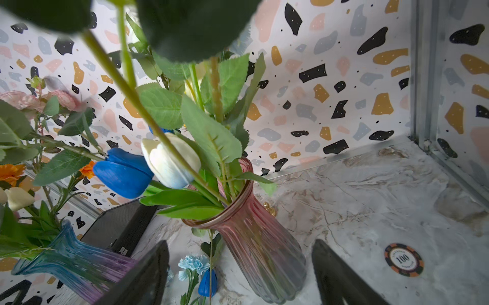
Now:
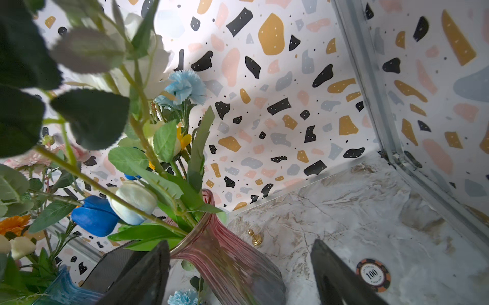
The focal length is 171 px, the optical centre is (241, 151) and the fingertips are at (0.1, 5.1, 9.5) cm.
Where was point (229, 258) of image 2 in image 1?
[259, 232]
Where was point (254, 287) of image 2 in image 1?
[279, 258]
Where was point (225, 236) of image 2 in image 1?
[258, 210]
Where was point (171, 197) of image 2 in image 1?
[221, 160]
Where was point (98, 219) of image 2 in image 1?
[128, 177]
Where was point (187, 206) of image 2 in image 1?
[231, 173]
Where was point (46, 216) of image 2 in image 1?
[55, 168]
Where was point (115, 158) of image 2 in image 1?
[147, 104]
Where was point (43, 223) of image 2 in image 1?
[51, 176]
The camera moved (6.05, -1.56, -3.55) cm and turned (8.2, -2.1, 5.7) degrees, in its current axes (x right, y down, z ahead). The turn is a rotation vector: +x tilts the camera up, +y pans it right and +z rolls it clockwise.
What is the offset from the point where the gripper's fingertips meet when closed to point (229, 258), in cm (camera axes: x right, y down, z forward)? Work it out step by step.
Match in image 1: (259, 232)
Lens distortion: small
With the camera's turn undone = (259, 232) rotated by (-8.2, 2.1, -5.7) degrees = (277, 262)
Parallax in x = 277 - 229 = 48 px
Pixels from centre = 277 - 241 = 36 px
Depth = (focal length * move right - pixels from centre * move ahead) / parallax = (171 * 6.05 - 36 * (-3.55)) / 48 = (1034.55 - (-127.8)) / 48 = 1162.35 / 48 = 24.2 cm
Right of the camera ~ -1.7 cm
Down from the camera ~ 14.1 cm
Offset = (right, down, depth) - fingertips = (-1.7, 14.1, 24.2) - (0.1, 5.1, 9.5) = (-1.8, 9.0, 14.7) cm
Between the fingers? no
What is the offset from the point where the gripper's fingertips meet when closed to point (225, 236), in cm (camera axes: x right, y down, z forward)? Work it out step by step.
Match in image 1: (258, 210)
Lens distortion: small
With the camera's turn undone = (258, 210) rotated by (-8.2, 2.1, -5.7) degrees = (273, 237)
Parallax in x = 273 - 225 = 48 px
Pixels from centre = 273 - 241 = 32 px
Depth = (focal length * move right - pixels from centre * move ahead) / parallax = (171 * 6.05 - 32 * (-3.55)) / 48 = (1034.55 - (-113.6)) / 48 = 1148.15 / 48 = 23.9 cm
Right of the camera ~ -2.2 cm
Down from the camera ~ 11.0 cm
Offset = (right, down, depth) - fingertips = (-2.2, 11.0, 23.9) - (0.1, 5.1, 9.5) = (-2.3, 5.9, 14.4) cm
Between the fingers? no
